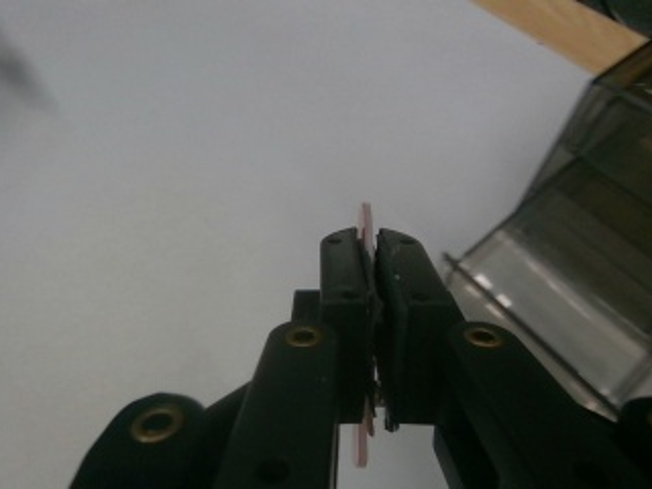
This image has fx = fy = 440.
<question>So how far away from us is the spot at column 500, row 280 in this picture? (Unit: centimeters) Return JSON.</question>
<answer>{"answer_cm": 23.6}</answer>
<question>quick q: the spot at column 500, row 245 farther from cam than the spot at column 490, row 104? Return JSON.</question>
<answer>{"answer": false}</answer>
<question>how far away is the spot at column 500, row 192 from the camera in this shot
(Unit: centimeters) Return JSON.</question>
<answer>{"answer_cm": 26.5}</answer>
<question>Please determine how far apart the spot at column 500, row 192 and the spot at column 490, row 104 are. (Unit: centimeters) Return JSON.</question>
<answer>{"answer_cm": 7.5}</answer>
